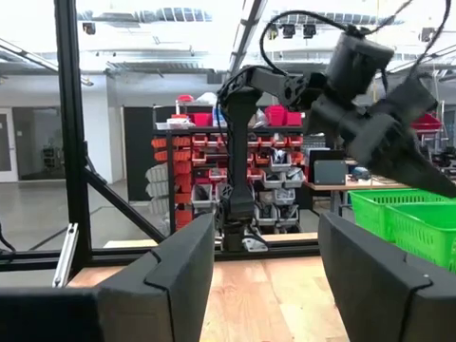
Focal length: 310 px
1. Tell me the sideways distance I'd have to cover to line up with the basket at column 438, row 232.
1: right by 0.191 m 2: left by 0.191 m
1
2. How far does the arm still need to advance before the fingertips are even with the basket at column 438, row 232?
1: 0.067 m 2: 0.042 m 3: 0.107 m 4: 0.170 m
4
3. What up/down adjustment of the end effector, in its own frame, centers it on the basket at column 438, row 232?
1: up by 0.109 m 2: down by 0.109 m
2
